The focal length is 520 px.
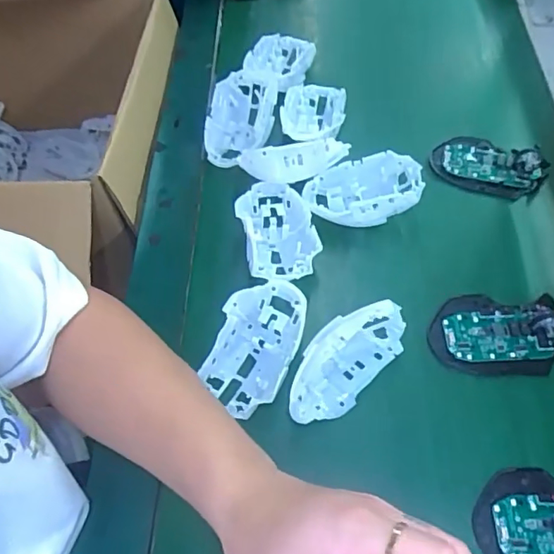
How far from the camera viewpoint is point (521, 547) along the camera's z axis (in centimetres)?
35.3

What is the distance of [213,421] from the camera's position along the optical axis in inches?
12.93

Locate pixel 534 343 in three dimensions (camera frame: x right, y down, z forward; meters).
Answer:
(0.219, 0.056, 0.432)

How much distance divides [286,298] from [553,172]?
323 millimetres

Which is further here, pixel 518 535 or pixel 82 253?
pixel 82 253

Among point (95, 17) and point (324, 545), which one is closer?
point (324, 545)

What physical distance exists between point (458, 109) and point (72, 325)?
582mm

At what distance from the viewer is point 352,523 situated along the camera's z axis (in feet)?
0.801

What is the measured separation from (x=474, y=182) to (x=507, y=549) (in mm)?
343

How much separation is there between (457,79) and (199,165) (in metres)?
0.394

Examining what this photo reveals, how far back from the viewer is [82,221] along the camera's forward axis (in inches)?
19.13

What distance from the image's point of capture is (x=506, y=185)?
1.738 feet

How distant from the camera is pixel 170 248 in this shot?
50.3cm

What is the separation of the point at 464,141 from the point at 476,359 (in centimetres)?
25.5

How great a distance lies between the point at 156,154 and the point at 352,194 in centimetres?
22.4

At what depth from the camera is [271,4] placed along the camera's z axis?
0.731 metres

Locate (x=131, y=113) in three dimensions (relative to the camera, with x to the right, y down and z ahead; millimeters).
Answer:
(-218, -247, 785)

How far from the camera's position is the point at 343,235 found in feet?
1.693

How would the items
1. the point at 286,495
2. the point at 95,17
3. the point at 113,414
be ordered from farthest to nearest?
1. the point at 95,17
2. the point at 113,414
3. the point at 286,495

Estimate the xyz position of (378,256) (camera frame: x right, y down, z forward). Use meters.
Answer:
(0.100, -0.020, 0.504)

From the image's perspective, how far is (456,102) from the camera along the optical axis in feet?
2.305

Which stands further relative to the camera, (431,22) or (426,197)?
(431,22)

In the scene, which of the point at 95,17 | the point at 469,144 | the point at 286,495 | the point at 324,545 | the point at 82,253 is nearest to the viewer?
the point at 324,545
